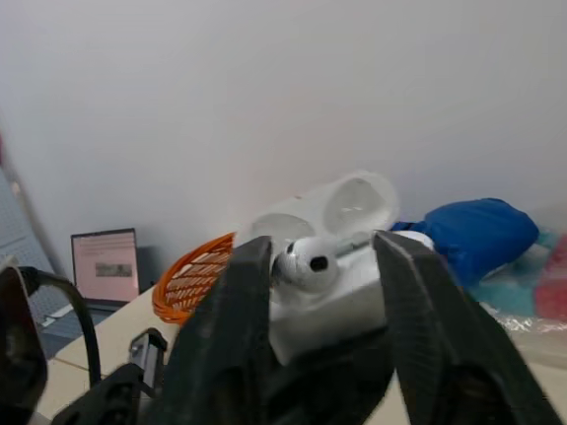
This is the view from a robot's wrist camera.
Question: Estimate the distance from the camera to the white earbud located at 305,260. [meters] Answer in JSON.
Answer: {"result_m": 0.105}

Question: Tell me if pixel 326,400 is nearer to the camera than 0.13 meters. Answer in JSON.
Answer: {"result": true}

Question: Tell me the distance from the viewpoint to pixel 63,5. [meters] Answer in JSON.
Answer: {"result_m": 0.839}

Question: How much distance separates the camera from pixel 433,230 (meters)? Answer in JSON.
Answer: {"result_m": 0.443}

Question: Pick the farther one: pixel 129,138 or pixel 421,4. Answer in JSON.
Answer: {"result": "pixel 129,138"}

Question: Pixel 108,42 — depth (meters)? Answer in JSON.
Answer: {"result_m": 0.813}

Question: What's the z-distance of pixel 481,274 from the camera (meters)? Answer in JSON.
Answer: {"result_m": 0.413}

